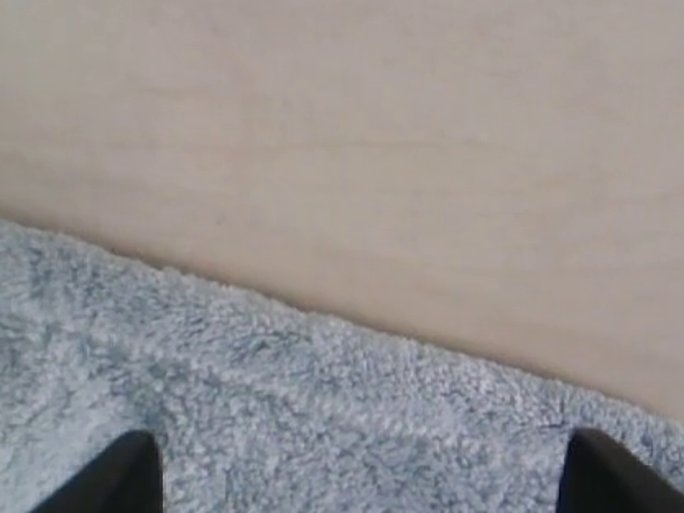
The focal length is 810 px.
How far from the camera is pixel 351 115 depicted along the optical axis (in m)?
0.16

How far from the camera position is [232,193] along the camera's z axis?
0.16m

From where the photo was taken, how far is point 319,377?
0.560 ft

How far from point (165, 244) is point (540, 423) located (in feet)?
0.28

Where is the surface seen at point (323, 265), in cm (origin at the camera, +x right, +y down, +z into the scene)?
(-0.4, 0.2, 16.4)

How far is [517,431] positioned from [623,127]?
66 mm

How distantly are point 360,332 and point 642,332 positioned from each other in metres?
0.06

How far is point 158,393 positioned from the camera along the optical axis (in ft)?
0.58

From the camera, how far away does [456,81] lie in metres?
0.15

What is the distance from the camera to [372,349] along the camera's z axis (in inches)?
6.62

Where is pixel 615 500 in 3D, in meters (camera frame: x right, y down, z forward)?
(0.033, 0.029, 0.095)

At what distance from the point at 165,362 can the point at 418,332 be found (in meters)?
0.05

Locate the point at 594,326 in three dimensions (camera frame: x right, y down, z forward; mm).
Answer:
(51, 14, 163)

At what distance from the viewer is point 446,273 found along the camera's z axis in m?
0.16

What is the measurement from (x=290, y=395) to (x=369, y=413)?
1.7cm

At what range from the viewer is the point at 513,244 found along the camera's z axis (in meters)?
0.16

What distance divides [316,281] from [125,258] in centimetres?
3.9

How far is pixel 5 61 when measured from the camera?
16.0 centimetres
